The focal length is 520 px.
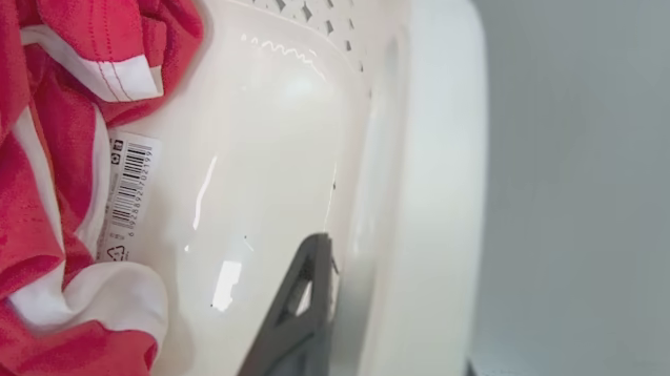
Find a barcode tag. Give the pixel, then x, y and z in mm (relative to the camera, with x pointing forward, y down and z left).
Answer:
(130, 185), at (212, -1, 82)

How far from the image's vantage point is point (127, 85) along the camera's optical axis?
0.191 metres

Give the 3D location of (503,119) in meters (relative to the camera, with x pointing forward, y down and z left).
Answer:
(0.202, -0.027, -0.067)

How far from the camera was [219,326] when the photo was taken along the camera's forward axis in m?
0.213

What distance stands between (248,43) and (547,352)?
0.167 m

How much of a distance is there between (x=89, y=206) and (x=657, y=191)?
21.2 cm

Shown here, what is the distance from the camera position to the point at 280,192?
208 mm

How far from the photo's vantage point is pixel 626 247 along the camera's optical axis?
0.195 m

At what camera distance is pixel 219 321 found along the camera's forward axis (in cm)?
21.3

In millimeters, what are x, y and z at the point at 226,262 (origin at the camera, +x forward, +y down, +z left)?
(212, 30, 43)

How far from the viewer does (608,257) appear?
0.196 meters

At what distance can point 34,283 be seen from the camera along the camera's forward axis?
16.4 centimetres

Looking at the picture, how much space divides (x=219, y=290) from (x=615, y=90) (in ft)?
0.570

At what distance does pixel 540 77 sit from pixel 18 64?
182mm

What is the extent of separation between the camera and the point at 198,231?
21.4 cm
